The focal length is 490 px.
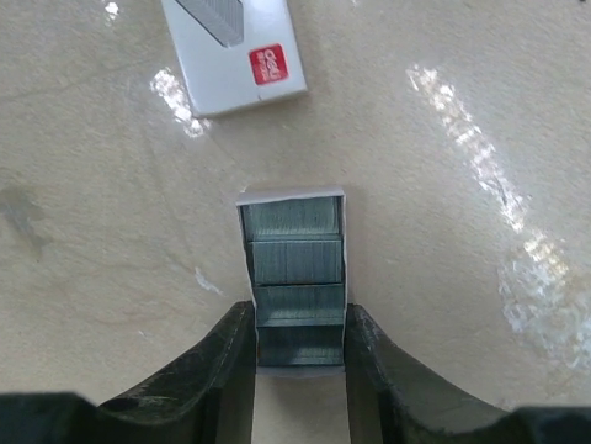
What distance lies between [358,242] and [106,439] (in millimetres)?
112

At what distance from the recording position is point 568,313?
0.142 metres

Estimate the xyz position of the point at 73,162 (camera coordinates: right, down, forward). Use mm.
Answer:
(-68, -18, 150)

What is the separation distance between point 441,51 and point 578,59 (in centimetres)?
3.6

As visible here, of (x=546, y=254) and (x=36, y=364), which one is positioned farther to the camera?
(x=36, y=364)

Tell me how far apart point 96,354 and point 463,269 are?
0.124m

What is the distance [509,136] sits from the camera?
0.134m

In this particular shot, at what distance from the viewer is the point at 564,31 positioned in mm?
128

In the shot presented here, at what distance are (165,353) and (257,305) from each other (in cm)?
4.5

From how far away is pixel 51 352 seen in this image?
0.165 metres

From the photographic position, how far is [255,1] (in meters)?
0.120

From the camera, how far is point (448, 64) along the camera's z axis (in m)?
0.132

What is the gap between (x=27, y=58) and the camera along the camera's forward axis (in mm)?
145

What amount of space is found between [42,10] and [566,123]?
15.0cm

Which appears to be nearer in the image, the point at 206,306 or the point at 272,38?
the point at 272,38

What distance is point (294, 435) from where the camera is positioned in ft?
0.529

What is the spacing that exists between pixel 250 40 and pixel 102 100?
0.052m

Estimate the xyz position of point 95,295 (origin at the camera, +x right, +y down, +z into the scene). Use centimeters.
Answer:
(-6.6, 2.4, 15.8)

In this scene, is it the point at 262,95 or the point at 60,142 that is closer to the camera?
the point at 262,95

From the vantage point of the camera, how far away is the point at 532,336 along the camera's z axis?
0.145m

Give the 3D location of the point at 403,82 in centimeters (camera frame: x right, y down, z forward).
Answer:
(3.0, -3.8, 13.5)
